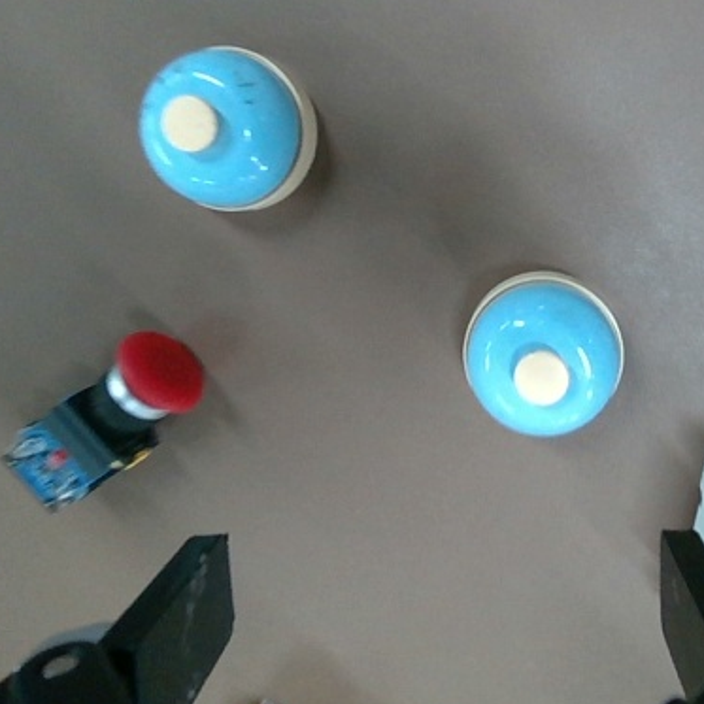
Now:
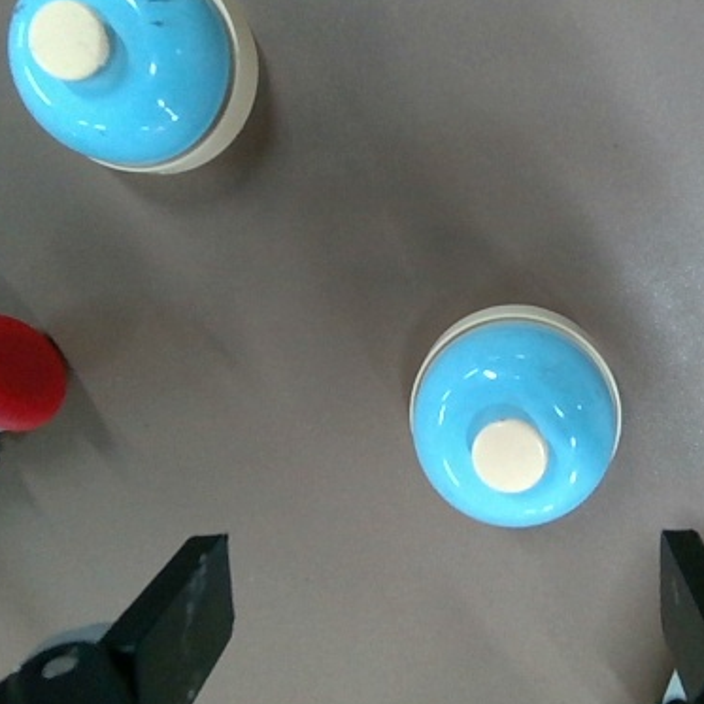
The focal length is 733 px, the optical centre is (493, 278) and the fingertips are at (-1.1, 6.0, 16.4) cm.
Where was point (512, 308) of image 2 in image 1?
[529, 274]
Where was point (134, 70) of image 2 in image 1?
[236, 138]
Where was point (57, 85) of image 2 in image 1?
[183, 157]
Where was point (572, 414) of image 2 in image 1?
[585, 344]
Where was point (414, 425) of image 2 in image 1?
[468, 370]
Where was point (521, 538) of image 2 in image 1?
[559, 444]
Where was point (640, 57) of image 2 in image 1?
[600, 73]
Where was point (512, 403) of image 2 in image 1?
[539, 341]
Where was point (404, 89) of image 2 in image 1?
[427, 122]
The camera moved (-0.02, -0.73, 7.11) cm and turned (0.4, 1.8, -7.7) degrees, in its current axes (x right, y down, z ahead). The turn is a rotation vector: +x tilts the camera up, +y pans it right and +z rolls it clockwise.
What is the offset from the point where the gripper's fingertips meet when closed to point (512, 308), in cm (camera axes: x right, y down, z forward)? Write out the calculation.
In image 1: (529, 274)
Lens distortion: small, but the parallax is too slight for a reliable depth
Depth by eye: about 22.2 cm
Right of the camera = (x - centre x) * depth / focal length = (512 - 493) * 22.2 / 733 = 0.6 cm
Down from the camera = (y - centre y) * depth / focal length = (308 - 278) * 22.2 / 733 = 0.9 cm
From the fingertips = (right, down, depth) - fingertips = (0.6, 0.9, 22.2) - (-1.1, 6.0, 16.4) = (1.7, -5.1, 5.8) cm
Between the fingers? no
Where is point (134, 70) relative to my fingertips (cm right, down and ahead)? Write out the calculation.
In image 1: (236, 138)
Lens distortion: small
Without the rotation = (236, 138) rotated by (-0.4, -1.8, 7.7) degrees = (231, 107)
Shift in x = 231 - 134 = 97 px
Pixels from centre = 231 - 493 = -262 px
Depth = (focal length * move right - pixels from centre * move ahead) / shift = (733 * (-0.02) - (-262) * 7.11) / 97 = (-14.66 - (-1862.82)) / 97 = 1848.16 / 97 = 19.1 cm
Right of the camera = (x - centre x) * depth / focal length = (134 - 493) * 19.1 / 733 = -9.4 cm
Down from the camera = (y - centre y) * depth / focal length = (70 - 278) * 19.1 / 733 = -5.4 cm
From the fingertips = (right, down, depth) - fingertips = (-9.4, -5.4, 19.1) - (-1.1, 6.0, 16.4) = (-8.3, -11.4, 2.7) cm
Between the fingers? no
